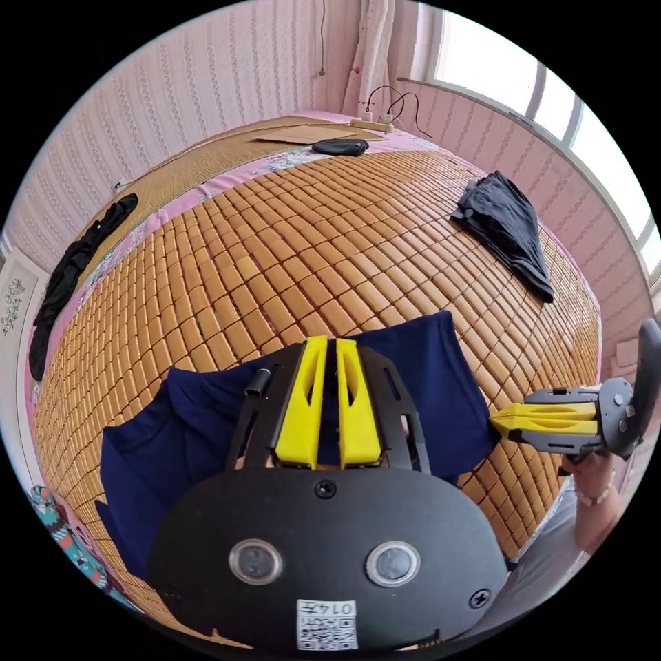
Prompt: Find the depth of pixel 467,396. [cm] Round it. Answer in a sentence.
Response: The camera sees pixel 467,396 at a depth of 17 cm.

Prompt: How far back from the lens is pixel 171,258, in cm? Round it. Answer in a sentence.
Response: From the lens, pixel 171,258 is about 23 cm away.

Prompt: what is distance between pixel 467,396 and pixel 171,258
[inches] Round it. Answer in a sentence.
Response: distance from pixel 467,396 to pixel 171,258 is roughly 18 in

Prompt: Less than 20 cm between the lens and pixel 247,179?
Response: no

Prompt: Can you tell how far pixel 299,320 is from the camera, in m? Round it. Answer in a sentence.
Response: From the viewpoint of this photo, pixel 299,320 is 0.20 m away.

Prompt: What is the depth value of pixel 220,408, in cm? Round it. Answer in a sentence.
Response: Along the camera's viewing axis, pixel 220,408 is 15 cm out.

